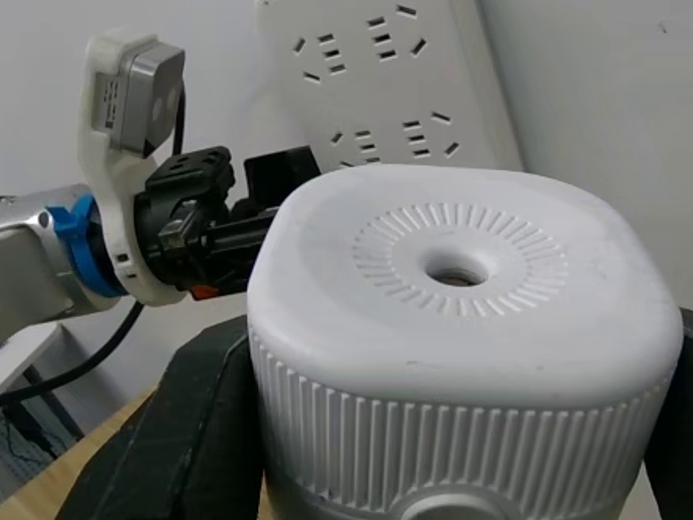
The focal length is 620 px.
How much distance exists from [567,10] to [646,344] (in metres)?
0.183

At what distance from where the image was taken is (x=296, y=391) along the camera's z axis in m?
0.071

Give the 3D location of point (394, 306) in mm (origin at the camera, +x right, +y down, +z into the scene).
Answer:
(6, 6, 74)

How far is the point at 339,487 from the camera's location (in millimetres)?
74

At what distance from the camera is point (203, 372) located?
0.077 metres

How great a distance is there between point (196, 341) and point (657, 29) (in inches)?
7.45

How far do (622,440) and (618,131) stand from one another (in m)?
0.187

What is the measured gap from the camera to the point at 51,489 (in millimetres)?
588

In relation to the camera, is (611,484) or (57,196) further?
(57,196)

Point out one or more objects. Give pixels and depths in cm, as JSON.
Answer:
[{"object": "heater", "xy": [462, 338], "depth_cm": 6.9}]

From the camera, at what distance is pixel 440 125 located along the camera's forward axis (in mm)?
243

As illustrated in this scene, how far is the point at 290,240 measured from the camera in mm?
86

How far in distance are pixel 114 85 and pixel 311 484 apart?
197mm

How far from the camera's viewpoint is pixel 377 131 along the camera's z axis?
266mm

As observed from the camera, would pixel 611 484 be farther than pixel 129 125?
No

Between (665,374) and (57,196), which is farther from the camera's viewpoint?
(57,196)

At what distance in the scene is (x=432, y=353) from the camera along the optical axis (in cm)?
6.6

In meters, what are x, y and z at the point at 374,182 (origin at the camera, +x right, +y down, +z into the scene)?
(0.005, -0.013, 0.105)
